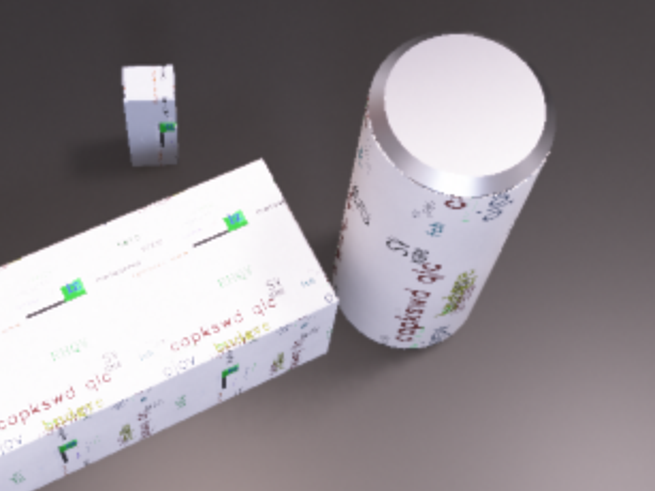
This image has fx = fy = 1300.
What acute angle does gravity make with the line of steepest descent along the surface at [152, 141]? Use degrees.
0 degrees
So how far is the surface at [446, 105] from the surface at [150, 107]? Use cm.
13 cm
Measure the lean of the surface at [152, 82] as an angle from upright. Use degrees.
90 degrees
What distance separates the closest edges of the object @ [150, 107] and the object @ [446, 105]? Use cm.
7 cm
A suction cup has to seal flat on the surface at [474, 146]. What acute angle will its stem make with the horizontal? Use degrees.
90 degrees
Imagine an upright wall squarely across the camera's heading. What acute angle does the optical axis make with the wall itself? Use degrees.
24 degrees
